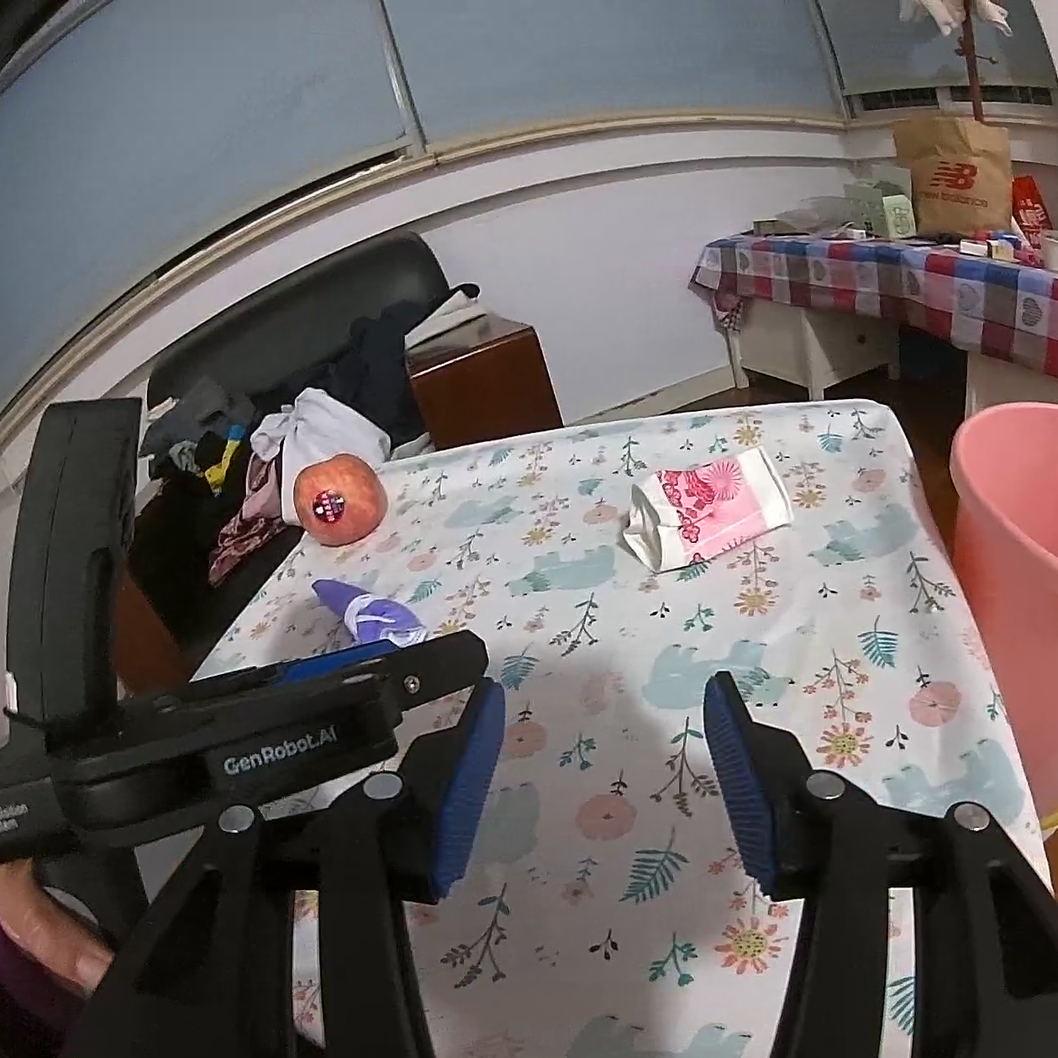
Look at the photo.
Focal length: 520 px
| the wrapper width across | 5.3 cm |
| the wrapper length | 9.7 cm |
| depth of the wrapper | 27.9 cm |
| the mask near (371,613) to the checked-cloth side table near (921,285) dist | 114.9 cm |
| farthest of the checked-cloth side table and the mask | The checked-cloth side table |
